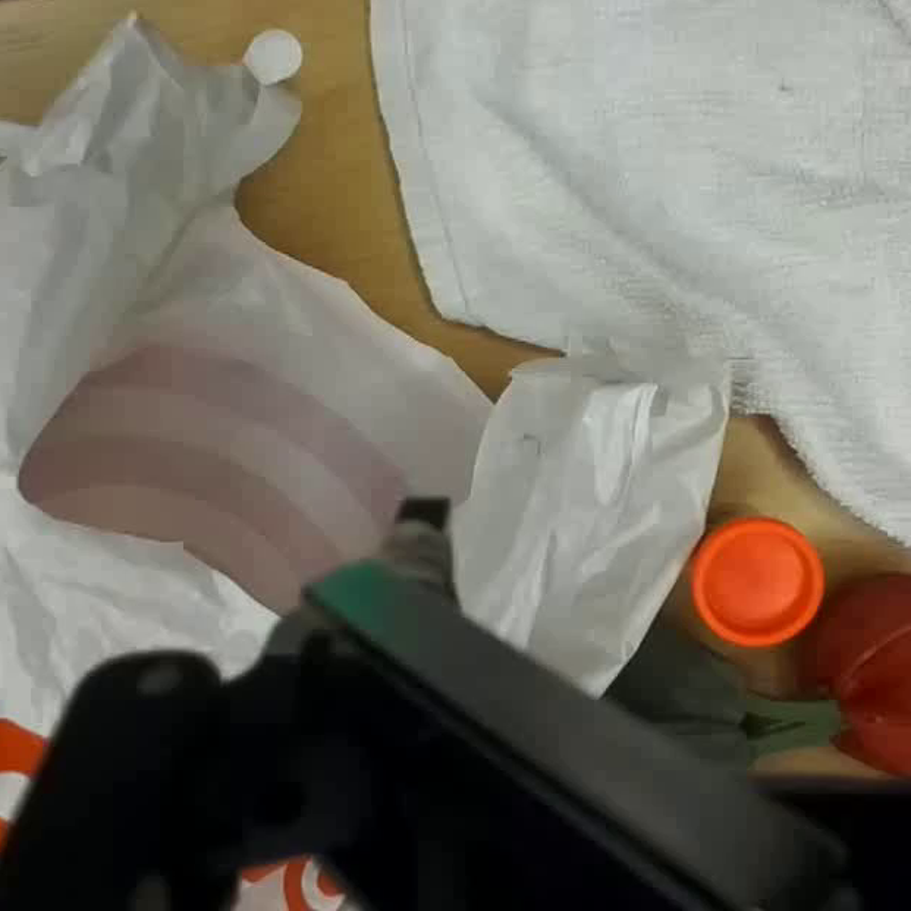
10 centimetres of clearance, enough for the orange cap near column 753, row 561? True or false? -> True.
